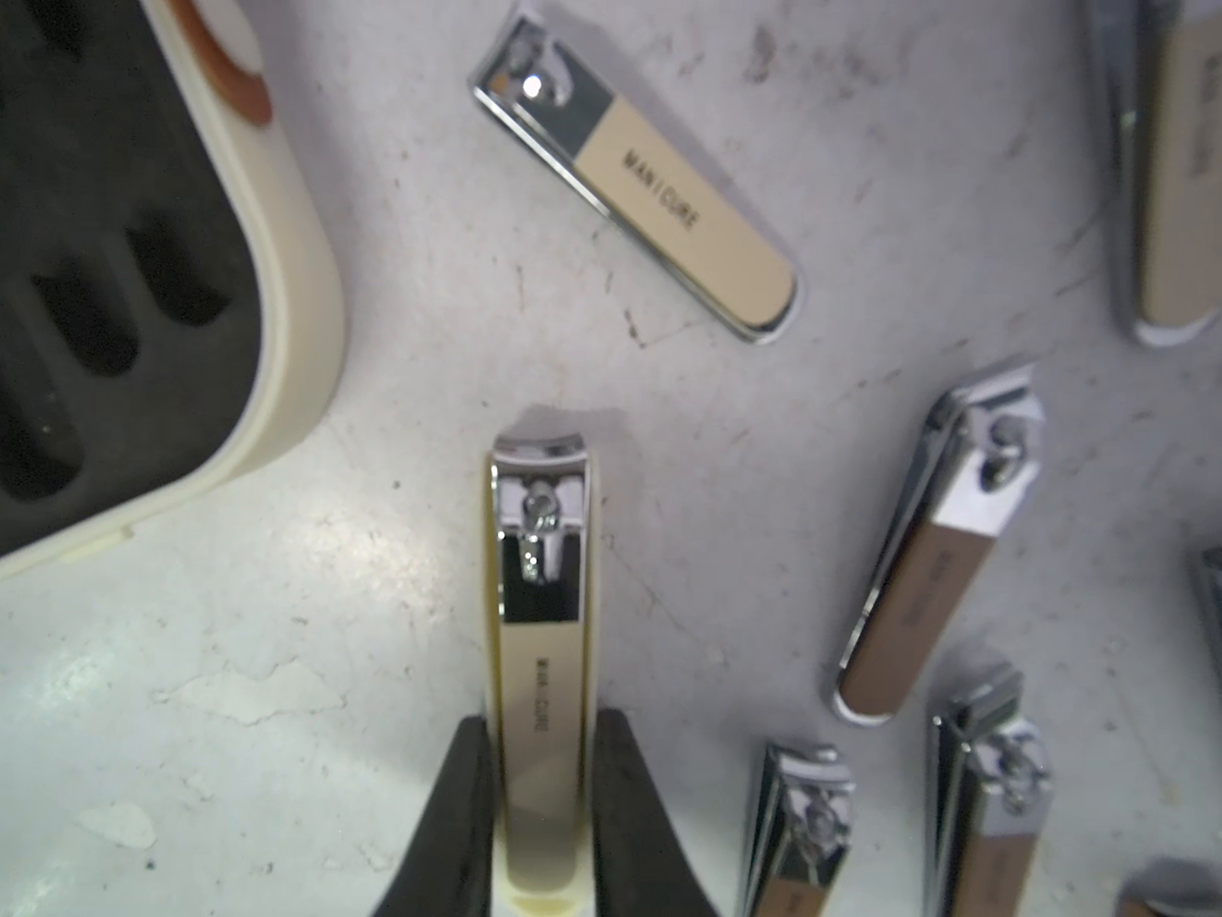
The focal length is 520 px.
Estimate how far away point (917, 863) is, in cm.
9.8
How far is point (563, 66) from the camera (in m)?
0.070
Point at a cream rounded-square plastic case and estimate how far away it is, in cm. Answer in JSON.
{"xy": [110, 355], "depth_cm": 7.7}
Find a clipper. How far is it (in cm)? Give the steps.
Location: (978, 454)
Endpoints: (883, 722), (1013, 358)
Span in pixels = √((1013 − 883)² + (722 − 358)²) = 387 px
True span ≈ 5.9 cm
Distance from the camera = focal length × true span ÷ span in pixels = 520 × 5.9 ÷ 387 = 7.9 cm
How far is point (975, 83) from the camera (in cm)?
7.3
